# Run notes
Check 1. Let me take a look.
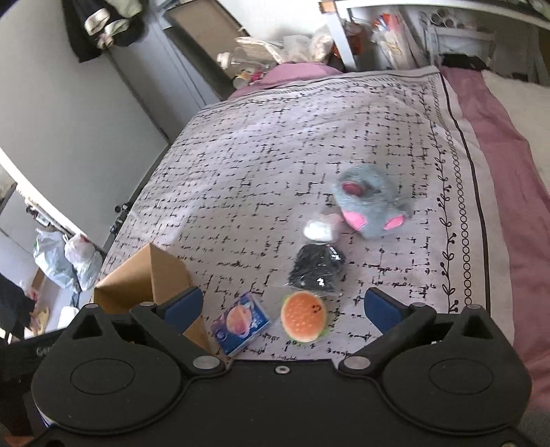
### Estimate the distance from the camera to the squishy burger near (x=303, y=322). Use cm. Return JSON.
{"estimate_cm": 24.9}

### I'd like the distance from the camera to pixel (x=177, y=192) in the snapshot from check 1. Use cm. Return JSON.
{"estimate_cm": 54.6}

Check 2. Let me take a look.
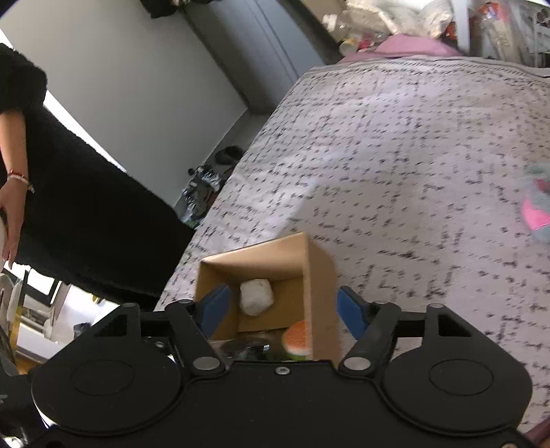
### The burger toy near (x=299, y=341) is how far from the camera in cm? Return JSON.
{"estimate_cm": 25.8}

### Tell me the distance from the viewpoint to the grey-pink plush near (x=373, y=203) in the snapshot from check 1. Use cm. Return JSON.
{"estimate_cm": 26.9}

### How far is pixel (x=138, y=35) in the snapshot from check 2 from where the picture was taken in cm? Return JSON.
{"estimate_cm": 92.5}

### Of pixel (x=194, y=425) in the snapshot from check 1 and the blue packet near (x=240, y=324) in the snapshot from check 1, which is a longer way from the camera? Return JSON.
{"estimate": "blue packet near (x=240, y=324) in the snapshot from check 1"}

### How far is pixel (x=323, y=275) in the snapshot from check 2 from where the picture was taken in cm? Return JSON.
{"estimate_cm": 26.9}

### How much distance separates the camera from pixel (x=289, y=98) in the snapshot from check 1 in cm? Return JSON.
{"estimate_cm": 60.2}

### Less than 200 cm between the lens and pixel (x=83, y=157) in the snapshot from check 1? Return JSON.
{"estimate": true}

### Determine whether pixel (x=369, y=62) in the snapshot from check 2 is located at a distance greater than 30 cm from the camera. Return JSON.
{"estimate": true}

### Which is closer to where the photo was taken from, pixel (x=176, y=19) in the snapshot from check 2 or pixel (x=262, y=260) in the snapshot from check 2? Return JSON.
{"estimate": "pixel (x=262, y=260) in the snapshot from check 2"}

